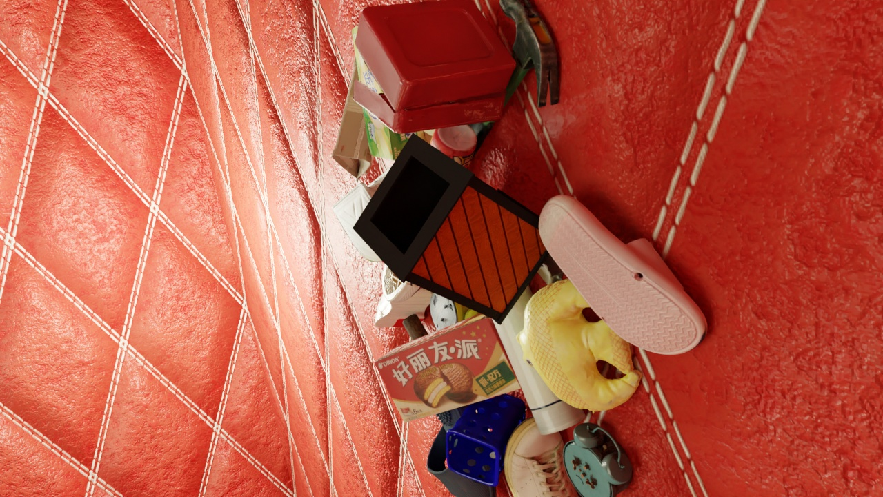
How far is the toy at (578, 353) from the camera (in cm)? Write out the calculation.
Edge pixels: (530, 298), (627, 401)
Real span across the view ≈ 17.3 cm
Span in pixels = sqrt((627 - 530)^2 + (401 - 298)^2) = 141 px
Focal length ≈ 630 px
Depth = focal length * real span / span in pixels = 630 * 17.3 / 141 = 77.3 cm
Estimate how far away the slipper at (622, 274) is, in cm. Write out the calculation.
Edge pixels: (558, 195), (682, 353)
Real span across the view ≈ 21.8 cm
Span in pixels = sqrt((682 - 558)^2 + (353 - 195)^2) = 201 px
Depth = focal length * real span / span in pixels = 630 * 21.8 / 201 = 68.3 cm
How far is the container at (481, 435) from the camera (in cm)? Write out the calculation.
Edge pixels: (503, 394), (468, 478)
Real span across the view ≈ 13.9 cm
Span in pixels = sqrt((503 - 468)^2 + (478 - 394)^2) = 91 px
Depth = focal length * real span / span in pixels = 630 * 13.9 / 91 = 96.2 cm
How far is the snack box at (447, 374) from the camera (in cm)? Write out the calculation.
Edge pixels: (389, 394), (504, 350)
Real span across the view ≈ 18.8 cm
Span in pixels = sqrt((504 - 389)^2 + (394 - 350)^2) = 123 px
Depth = focal length * real span / span in pixels = 630 * 18.8 / 123 = 96.3 cm
